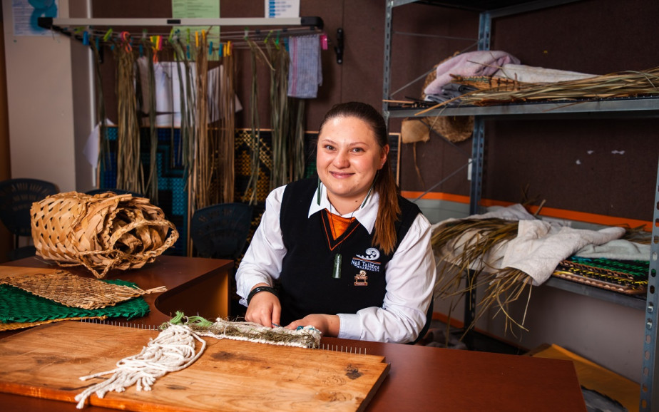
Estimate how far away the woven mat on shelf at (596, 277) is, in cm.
206.2
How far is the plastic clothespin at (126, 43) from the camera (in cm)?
359.7
